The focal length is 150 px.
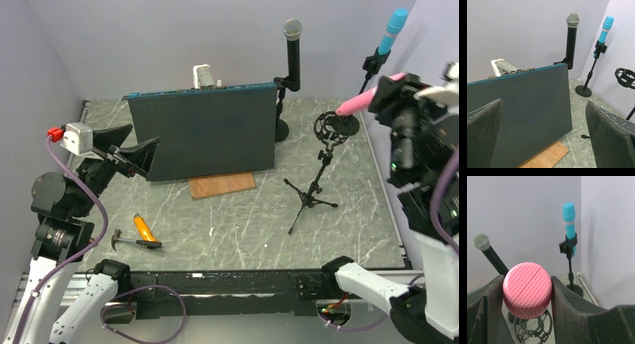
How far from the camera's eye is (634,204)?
0.378m

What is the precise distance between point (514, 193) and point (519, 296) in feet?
1.801

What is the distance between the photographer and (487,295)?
3.45 inches

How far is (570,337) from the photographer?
68 mm

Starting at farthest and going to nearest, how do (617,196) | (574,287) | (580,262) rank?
(580,262)
(574,287)
(617,196)

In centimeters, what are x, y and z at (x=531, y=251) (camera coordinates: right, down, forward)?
(-10.0, -4.3, 75.1)

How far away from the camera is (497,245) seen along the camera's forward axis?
2.230 ft

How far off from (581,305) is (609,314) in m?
0.039

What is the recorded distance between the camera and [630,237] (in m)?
0.423

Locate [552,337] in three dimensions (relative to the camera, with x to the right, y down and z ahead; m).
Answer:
(0.006, 0.324, 0.643)

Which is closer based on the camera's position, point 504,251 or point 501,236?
point 501,236

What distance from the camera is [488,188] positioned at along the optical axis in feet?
1.745

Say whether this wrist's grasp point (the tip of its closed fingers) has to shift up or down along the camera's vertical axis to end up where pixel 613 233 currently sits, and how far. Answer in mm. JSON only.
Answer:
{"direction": "up", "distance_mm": 102}

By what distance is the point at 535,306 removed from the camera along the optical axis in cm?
11.4

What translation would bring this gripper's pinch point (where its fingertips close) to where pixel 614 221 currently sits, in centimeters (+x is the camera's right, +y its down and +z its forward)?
(21.0, -13.0, 32.3)

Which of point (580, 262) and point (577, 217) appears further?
point (580, 262)

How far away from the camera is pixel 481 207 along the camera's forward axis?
56.4 centimetres

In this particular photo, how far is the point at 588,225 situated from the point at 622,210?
0.233 metres

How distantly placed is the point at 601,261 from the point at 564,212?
25.2 cm

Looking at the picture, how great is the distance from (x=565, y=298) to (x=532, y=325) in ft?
2.181

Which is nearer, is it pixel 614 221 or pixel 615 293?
pixel 614 221

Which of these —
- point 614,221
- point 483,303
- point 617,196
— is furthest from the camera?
point 614,221

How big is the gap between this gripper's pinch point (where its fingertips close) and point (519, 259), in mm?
629

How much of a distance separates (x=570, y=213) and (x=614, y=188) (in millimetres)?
146

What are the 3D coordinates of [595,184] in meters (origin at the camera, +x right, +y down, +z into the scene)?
(0.143, -0.247, 0.513)

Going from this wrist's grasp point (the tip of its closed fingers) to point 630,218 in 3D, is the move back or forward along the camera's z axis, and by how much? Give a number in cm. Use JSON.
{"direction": "forward", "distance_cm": 25.7}

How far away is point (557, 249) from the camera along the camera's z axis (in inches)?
31.05
